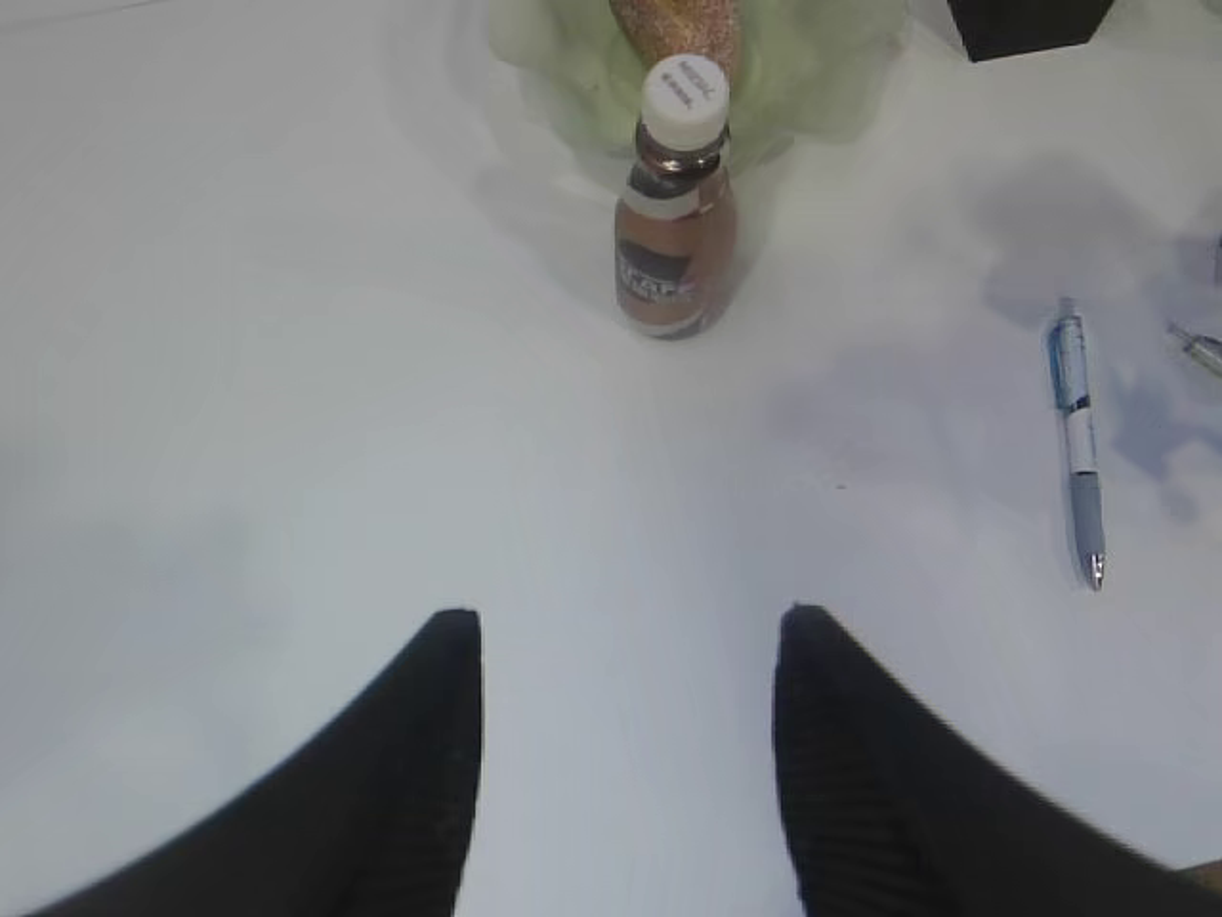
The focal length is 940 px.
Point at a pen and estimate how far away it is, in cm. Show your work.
Location: (1066, 339)
Edges: (1062, 301), (1094, 589)
Span in the image = sqrt((1094 - 1062)^2 + (589 - 301)^2) = 290 px
Real span ≈ 15.0 cm
Distance = focal length * real span / span in the image = 940 * 15.0 / 290 = 48.6 cm
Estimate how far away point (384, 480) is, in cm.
46.9
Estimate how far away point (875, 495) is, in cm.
46.0
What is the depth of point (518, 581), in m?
0.450
